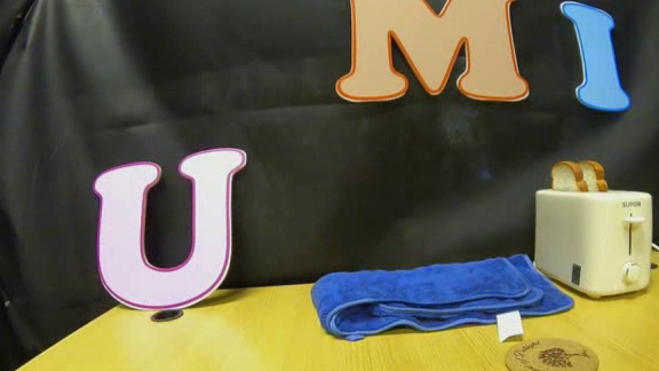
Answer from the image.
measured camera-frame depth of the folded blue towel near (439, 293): 0.44 m
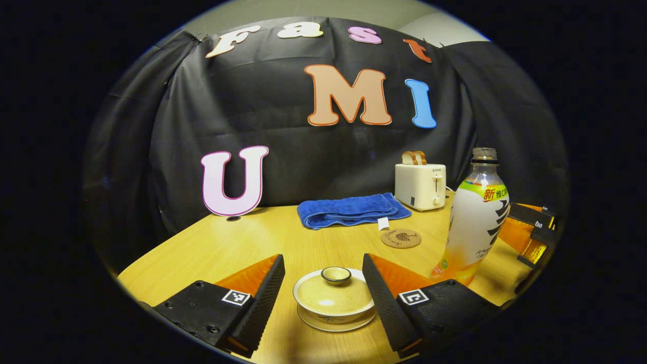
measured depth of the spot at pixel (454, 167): 0.62 m
